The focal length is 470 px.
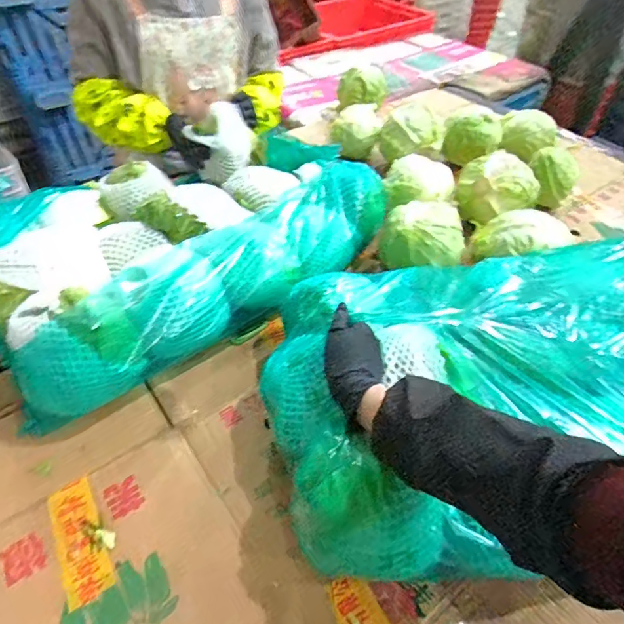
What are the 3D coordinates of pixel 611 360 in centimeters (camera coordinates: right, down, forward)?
(36.3, 5.8, 56.9)

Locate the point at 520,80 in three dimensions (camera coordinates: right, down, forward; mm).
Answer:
(779, -865, 1757)

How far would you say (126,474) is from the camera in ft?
1.963

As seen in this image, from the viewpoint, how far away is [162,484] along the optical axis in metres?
0.595

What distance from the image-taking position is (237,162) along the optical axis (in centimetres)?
91.9

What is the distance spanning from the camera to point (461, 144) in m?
1.128

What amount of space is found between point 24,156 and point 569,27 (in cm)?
271.3

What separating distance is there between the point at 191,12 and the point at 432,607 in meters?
1.155

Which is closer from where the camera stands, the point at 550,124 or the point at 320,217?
the point at 320,217

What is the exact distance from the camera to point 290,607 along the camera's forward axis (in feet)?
1.702

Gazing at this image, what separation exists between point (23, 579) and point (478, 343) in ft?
1.906

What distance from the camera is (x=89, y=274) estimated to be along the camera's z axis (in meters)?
0.670

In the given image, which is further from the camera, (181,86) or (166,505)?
(181,86)

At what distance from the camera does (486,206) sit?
954 mm

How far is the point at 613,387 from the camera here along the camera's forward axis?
54.0cm

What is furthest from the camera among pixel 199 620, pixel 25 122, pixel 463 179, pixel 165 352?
pixel 25 122

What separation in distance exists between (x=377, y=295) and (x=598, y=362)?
284mm

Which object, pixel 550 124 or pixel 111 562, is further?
pixel 550 124

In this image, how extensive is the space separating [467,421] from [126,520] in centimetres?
42.7

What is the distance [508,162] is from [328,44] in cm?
102.3

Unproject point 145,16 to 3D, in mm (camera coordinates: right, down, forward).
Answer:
(-327, -580, 922)

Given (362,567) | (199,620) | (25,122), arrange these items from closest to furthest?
(362,567) < (199,620) < (25,122)

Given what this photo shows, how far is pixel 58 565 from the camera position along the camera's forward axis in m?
0.528
